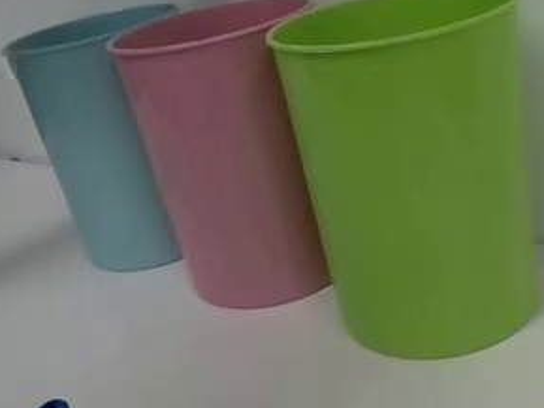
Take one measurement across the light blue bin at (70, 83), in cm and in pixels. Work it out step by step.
Real span ≈ 24.5 cm
Opposite edges: (90, 17), (93, 261)
Span in the image = √((93 − 90)² + (261 − 17)²) = 244 px
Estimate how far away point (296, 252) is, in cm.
59.5
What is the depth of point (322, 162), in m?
0.47
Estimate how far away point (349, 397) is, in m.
0.49
